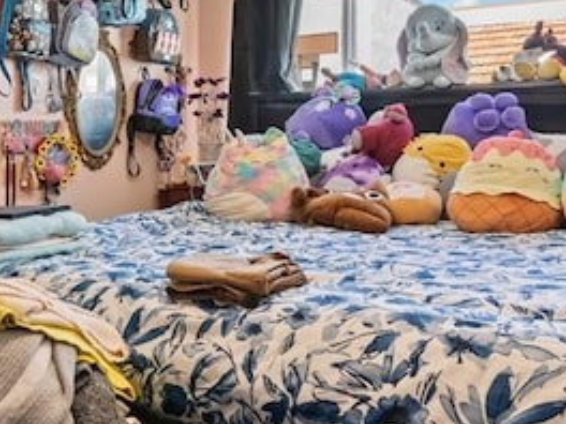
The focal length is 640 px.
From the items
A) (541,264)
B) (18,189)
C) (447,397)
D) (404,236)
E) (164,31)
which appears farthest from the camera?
(164,31)

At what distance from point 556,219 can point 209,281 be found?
139 cm

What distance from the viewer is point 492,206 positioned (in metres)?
2.19

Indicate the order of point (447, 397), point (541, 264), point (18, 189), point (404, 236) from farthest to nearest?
point (18, 189) > point (404, 236) > point (541, 264) > point (447, 397)

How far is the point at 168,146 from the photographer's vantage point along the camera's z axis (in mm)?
3911

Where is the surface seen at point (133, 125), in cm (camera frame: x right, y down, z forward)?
(-87, -50, 361)

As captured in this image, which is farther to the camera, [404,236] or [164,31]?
[164,31]

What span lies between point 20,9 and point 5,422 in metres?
2.24

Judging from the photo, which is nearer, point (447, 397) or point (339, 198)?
point (447, 397)

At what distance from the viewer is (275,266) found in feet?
4.54

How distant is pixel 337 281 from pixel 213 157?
2.81 meters

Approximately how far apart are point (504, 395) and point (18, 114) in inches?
100.0

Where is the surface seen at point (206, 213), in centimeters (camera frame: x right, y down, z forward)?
(-31, 0, 252)

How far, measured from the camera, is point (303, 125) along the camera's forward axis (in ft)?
10.1

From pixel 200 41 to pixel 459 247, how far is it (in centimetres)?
270

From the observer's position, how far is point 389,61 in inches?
150

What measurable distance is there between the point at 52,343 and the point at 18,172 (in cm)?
204

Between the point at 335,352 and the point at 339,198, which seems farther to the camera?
the point at 339,198

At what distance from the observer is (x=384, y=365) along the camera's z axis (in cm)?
107

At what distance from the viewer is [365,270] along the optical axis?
1539 millimetres

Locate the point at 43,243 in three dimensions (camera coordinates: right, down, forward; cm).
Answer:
(-65, 8, 168)

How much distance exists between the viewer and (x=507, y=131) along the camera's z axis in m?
2.78

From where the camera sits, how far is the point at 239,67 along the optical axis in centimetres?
384
